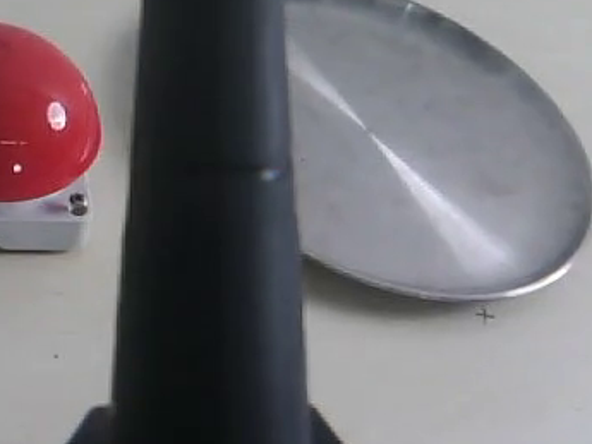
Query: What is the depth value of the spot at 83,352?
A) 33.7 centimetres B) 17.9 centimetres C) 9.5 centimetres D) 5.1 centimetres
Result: A
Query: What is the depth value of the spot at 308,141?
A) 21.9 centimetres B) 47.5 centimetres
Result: B
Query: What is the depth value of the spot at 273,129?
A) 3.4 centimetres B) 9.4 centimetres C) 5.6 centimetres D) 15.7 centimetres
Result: B
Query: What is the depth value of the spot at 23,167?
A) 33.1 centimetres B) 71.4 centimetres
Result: A
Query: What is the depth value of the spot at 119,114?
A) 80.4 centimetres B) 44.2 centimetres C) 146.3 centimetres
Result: B
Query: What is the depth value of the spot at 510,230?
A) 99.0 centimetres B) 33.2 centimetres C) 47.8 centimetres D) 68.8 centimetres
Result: C
